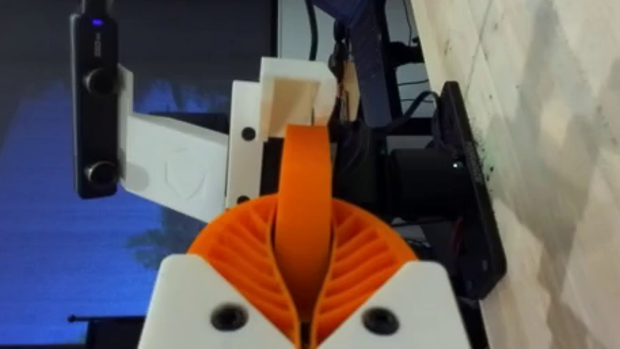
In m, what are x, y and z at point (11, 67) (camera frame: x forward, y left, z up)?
(2.885, 1.778, 0.640)

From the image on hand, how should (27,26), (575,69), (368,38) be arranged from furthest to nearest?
(27,26) > (368,38) > (575,69)

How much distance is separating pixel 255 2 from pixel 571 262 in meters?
3.02

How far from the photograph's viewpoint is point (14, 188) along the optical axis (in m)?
2.52

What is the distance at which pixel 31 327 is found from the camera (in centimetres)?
217.1

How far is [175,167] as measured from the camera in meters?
0.32

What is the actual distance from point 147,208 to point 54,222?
45.6 centimetres

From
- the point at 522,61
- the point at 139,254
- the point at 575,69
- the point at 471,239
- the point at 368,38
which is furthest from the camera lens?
the point at 139,254

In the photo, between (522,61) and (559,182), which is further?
(522,61)

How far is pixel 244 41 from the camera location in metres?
2.92

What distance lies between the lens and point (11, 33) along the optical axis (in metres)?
3.00

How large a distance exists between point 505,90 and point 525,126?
0.143ft

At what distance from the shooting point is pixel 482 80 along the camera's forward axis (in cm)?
41.9

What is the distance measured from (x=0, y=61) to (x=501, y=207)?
3286mm

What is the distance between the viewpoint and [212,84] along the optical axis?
278.4cm

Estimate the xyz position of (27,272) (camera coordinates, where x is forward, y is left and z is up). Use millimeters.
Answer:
(2299, 1342, -465)

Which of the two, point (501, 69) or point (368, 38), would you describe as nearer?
point (501, 69)

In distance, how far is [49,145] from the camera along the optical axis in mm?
2651

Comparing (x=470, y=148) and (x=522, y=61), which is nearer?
(x=522, y=61)

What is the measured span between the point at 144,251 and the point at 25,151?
36.27 inches

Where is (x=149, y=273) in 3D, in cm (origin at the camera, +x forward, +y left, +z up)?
(233.5, 76.5, -47.4)

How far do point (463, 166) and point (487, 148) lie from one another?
0.094 feet

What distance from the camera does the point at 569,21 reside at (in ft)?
0.95
